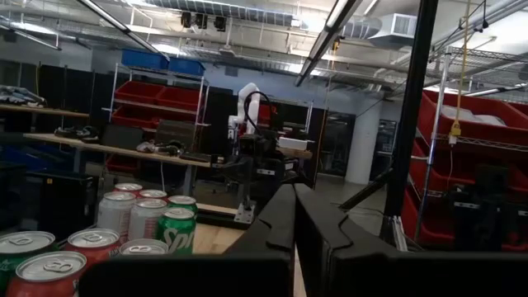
Q1. How far is the green can near [176, 223] laterally from where the fingertips are?
A1. left by 15.8 centimetres

Q2. What lateral and vertical jog brings the TCP onto the line toward the red can near [50, 271]?
A2. left by 21.6 centimetres and down by 14.0 centimetres

Q3. Still short of the green can near [176, 223] after the jaws advance 40 centimetres straight ahead?
A3. no

Q4. Find how much the green can near [176, 223] is above or below the end effector axis, per the wrist camera.
A4. down by 20.8 centimetres

Q5. In the approach direction, what's the distance between the fingertips and the red can near [50, 271]?
A5. 10.1 centimetres

